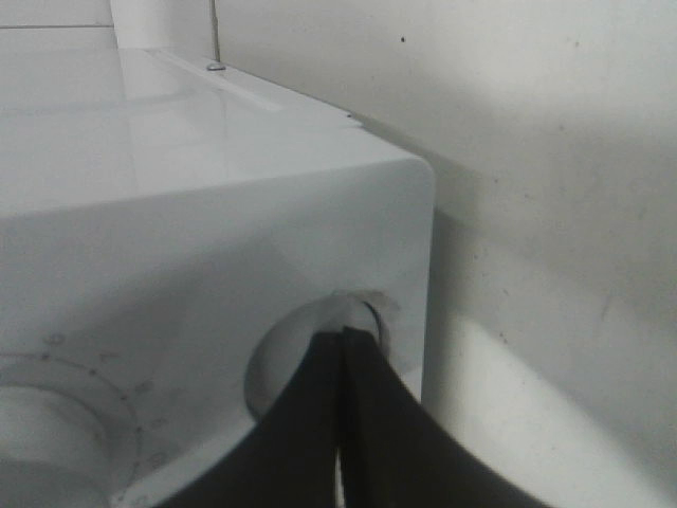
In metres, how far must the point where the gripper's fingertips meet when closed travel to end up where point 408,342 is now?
0.022

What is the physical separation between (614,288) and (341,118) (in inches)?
3.56

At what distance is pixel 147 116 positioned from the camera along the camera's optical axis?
0.156m

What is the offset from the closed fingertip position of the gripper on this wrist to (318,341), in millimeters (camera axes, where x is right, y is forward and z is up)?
(-4, -11, 9)

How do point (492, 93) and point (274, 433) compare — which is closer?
point (274, 433)

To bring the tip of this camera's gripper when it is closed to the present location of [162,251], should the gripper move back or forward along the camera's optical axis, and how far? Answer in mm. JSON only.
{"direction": "back", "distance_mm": 22}

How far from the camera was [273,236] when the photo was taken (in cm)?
10.7

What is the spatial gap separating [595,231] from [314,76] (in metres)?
0.140

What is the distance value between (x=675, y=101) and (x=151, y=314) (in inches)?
3.88

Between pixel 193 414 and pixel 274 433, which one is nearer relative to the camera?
pixel 274 433

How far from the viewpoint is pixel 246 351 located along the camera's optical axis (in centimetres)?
11.3

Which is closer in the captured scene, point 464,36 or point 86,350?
point 86,350

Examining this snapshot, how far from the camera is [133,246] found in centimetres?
9.6

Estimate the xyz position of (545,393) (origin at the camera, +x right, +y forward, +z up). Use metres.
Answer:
(0.048, 0.124, -0.037)

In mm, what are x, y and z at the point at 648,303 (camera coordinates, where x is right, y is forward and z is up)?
(56, 96, -13)

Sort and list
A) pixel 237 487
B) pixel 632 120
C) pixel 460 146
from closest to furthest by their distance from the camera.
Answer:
pixel 237 487 < pixel 632 120 < pixel 460 146

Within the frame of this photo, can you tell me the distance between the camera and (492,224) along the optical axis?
131 mm

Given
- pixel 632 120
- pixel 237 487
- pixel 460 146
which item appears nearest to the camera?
pixel 237 487

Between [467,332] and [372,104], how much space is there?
3.13 inches

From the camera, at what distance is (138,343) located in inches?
3.99

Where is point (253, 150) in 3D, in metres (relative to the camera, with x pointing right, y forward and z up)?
(-0.020, 0.124, 0.019)

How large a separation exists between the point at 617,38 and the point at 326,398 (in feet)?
0.263

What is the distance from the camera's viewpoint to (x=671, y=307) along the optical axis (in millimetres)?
93

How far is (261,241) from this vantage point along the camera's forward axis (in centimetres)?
10.7

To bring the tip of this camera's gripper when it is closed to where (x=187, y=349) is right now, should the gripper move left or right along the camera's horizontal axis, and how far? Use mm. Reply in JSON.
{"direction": "left", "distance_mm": 30}

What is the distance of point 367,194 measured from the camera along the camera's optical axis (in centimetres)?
11.5
